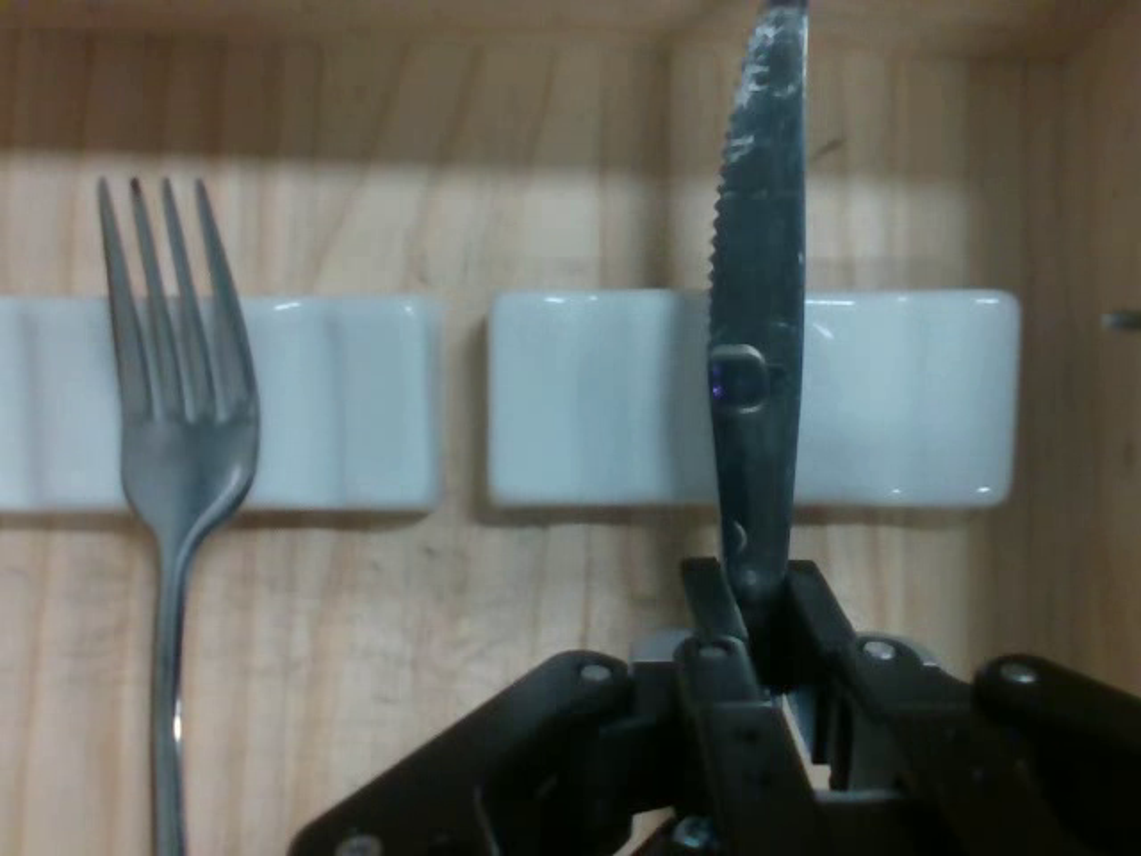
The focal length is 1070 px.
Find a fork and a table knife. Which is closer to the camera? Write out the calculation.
Fork: pixel (175, 430), depth ≈ 21.4 cm
Table knife: pixel (758, 341), depth ≈ 17.8 cm
Comparison: 17.8 < 21.4
Answer: table knife
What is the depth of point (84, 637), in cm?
22.5
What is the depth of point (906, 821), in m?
0.105
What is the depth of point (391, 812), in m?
0.106
